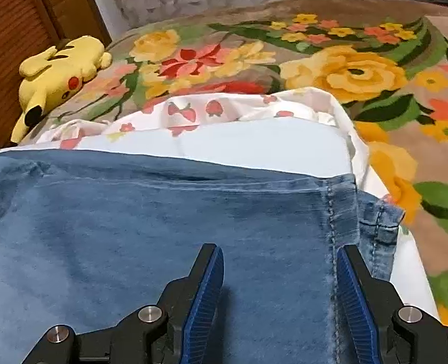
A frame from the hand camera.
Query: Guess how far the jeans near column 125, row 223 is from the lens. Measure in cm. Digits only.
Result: 16.2
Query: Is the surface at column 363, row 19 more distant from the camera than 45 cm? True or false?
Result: true
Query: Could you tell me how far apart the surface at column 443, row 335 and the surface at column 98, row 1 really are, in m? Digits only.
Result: 2.314
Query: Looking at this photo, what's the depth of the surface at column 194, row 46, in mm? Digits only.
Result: 957
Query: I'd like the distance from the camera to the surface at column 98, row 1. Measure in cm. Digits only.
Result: 180.9
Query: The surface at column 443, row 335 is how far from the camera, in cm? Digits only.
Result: 5.8
